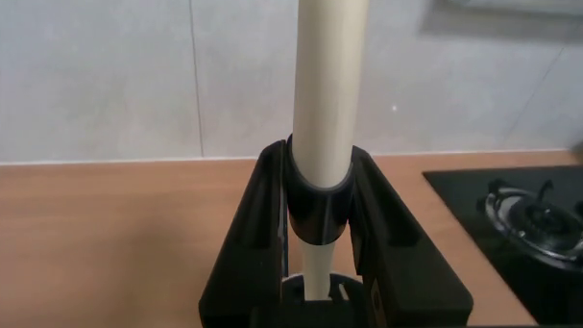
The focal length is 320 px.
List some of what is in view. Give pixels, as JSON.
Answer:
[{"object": "long utensil", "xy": [331, 78]}]

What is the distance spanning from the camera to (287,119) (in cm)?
69.7

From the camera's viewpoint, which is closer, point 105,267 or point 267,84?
point 105,267

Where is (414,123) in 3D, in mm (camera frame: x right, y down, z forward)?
(312, -103, 782)

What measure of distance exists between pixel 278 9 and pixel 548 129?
71.1 centimetres

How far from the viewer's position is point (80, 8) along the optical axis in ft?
1.59

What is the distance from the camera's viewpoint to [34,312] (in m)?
0.38

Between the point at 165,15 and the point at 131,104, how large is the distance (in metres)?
0.19

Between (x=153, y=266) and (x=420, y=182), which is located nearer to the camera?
(x=153, y=266)

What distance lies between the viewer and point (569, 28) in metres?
0.64

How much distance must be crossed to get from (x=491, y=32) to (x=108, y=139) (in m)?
0.83

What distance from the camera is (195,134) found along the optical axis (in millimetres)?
685

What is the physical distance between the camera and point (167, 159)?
2.287 feet

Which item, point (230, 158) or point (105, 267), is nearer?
point (105, 267)

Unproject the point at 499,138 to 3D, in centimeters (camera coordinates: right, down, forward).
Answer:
(53.6, -6.4, 78.4)

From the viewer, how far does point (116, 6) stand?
19.41 inches

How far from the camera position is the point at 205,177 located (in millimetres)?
624

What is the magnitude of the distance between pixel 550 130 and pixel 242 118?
749mm
